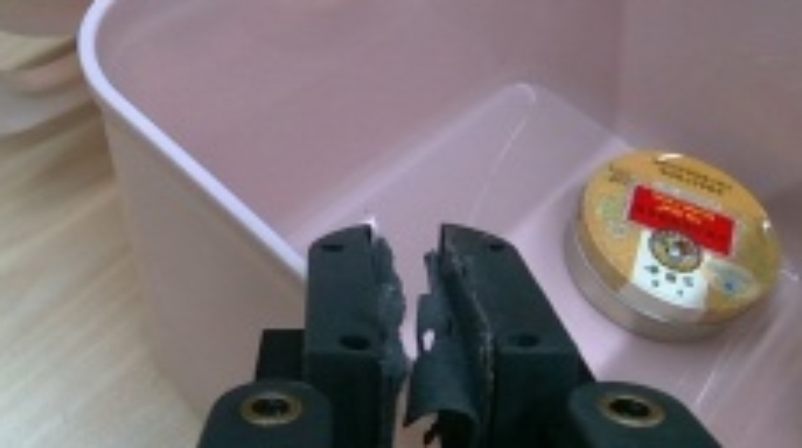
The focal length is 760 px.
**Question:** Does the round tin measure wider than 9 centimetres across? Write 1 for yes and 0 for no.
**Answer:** 0

